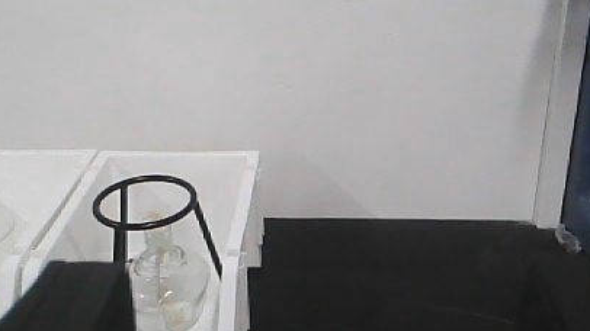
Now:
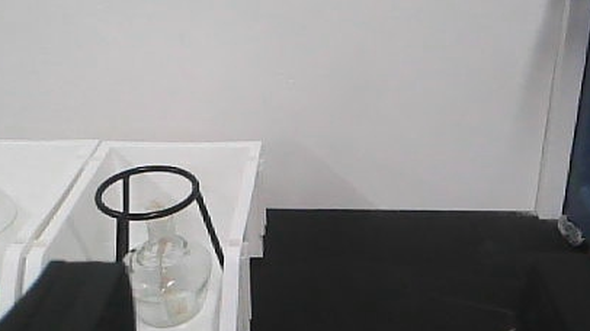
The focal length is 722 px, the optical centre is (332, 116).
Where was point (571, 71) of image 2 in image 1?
[568, 80]
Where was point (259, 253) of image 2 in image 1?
[257, 262]
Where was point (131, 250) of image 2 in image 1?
[129, 260]
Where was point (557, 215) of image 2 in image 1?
[555, 224]
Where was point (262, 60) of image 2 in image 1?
[260, 69]
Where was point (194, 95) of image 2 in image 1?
[192, 104]
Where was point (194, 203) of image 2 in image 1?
[191, 213]
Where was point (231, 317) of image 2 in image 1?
[229, 327]
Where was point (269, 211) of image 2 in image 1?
[267, 220]
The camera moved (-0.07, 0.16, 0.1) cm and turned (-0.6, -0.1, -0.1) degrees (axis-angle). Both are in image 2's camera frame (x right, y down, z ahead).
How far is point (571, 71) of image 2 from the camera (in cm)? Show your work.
In image 1: (568, 80)
Lens distortion: small
Corrected for the turn = (568, 80) rotated by (0.6, 0.1, 0.1) degrees = (570, 73)
Disparity in y = 73 − 71 = 2 px, too small to triangulate
Depth by eye ≈ 70.5 cm
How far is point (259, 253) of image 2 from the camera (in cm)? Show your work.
In image 1: (257, 262)
Lens distortion: small
Corrected for the turn = (257, 262) rotated by (0.6, 0.1, 0.1) degrees = (258, 254)
Disparity in x = 258 − 259 = -1 px, too small to triangulate
Depth by eye ≈ 70.6 cm
